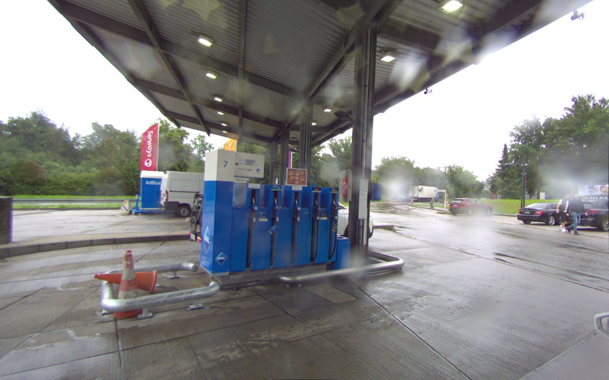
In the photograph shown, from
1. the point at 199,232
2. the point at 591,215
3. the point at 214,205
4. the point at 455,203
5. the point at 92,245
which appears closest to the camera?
the point at 214,205

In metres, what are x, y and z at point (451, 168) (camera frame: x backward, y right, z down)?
(-76.84, 35.72, -5.65)

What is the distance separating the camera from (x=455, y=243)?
939 cm

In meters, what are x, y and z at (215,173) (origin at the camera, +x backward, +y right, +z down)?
(-4.56, -1.33, -0.27)

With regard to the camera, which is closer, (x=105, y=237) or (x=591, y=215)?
(x=105, y=237)

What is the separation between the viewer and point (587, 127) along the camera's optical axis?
3949cm

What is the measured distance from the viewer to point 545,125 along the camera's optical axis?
4769cm

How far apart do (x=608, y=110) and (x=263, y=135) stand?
46219 mm

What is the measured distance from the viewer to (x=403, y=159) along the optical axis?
3101 inches

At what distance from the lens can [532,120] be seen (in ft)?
161

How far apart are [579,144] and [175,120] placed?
60392 millimetres

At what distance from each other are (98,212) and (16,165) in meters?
26.6

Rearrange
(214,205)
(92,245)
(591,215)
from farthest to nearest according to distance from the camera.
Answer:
1. (591,215)
2. (92,245)
3. (214,205)

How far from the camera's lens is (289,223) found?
535 centimetres

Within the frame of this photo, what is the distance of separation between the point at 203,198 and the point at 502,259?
6.61 metres

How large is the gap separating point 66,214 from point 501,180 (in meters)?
50.8

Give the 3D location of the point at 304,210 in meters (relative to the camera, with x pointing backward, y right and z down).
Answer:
(-5.46, -0.03, 0.31)

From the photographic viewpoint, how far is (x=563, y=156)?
43.1m

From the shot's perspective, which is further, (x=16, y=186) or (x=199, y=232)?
(x=16, y=186)

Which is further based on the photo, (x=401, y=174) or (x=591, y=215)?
(x=401, y=174)

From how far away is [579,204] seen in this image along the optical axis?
14702 millimetres

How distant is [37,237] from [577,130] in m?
56.1

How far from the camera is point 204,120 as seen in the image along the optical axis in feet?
68.5
